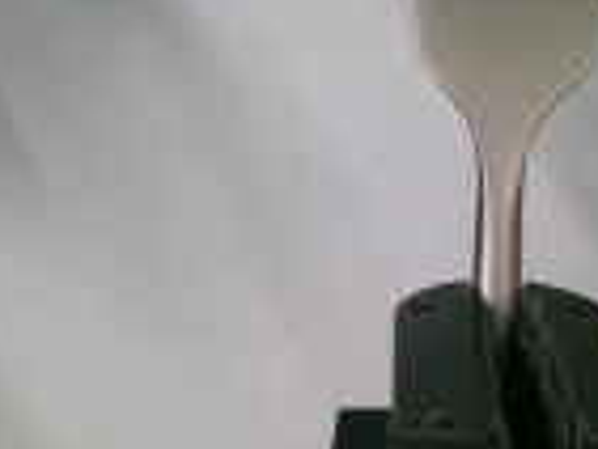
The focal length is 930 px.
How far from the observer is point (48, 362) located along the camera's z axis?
0.676 ft

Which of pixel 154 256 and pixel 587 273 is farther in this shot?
pixel 154 256

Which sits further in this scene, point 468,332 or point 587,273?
point 587,273

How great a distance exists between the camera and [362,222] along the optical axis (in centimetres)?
20.0

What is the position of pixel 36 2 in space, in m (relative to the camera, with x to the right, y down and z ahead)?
(-0.064, -0.055, 0.242)

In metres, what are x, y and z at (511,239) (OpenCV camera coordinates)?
(0.027, 0.002, 0.114)

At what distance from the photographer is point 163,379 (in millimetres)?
198

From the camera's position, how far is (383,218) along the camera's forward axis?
19.9cm

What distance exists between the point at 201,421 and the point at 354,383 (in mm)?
33

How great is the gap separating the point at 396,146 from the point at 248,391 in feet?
0.205

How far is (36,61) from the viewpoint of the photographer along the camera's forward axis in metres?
0.236

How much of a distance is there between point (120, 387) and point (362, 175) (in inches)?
2.72

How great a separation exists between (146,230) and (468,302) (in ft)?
0.381

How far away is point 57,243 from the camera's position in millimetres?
216

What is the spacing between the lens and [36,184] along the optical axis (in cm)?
22.3

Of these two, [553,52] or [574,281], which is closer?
[553,52]

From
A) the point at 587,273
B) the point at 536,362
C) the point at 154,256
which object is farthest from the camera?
the point at 154,256

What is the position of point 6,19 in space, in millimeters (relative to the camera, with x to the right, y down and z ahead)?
(-72, -51, 242)

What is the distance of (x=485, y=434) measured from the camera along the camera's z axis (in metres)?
0.073

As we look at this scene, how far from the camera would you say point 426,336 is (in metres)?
0.094

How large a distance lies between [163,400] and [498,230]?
0.105 metres

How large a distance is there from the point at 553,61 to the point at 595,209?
8.1cm

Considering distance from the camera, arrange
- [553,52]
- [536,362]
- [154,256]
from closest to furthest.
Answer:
[536,362] → [553,52] → [154,256]
